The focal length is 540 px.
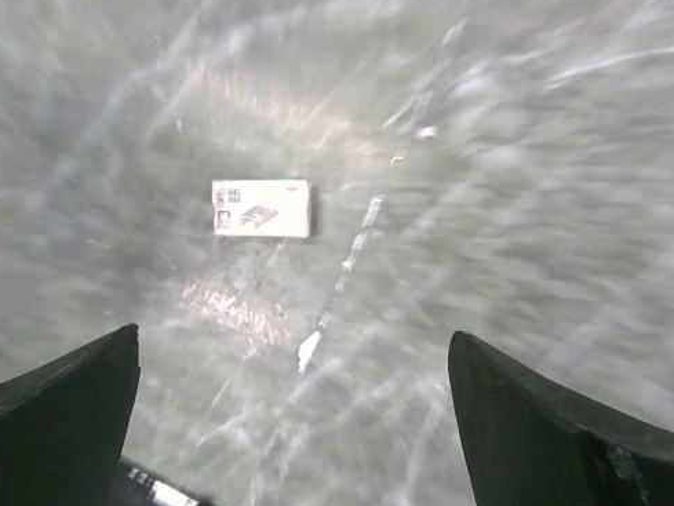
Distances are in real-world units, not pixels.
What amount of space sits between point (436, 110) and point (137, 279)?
201 mm

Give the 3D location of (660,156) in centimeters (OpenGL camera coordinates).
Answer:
(17.0, 5.0, -29.3)

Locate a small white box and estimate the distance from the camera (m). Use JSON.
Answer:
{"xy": [262, 208], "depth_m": 0.299}

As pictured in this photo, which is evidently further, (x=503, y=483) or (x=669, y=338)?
(x=669, y=338)

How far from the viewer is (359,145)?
308mm

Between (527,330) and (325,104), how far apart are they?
16.9 centimetres

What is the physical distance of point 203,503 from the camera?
32.5cm

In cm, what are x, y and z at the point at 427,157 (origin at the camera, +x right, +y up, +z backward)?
(5.0, 5.2, -30.5)

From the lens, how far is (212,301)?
32.0 centimetres

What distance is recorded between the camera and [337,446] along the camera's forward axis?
12.43 inches

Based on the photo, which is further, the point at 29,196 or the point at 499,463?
the point at 29,196

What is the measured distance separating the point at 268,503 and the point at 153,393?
3.83 inches

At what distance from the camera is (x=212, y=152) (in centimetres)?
31.7

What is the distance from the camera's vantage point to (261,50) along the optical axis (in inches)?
12.28

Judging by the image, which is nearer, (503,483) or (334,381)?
(503,483)

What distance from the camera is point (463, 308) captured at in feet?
1.003

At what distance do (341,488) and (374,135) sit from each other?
20.6 centimetres

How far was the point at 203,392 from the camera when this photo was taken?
323mm
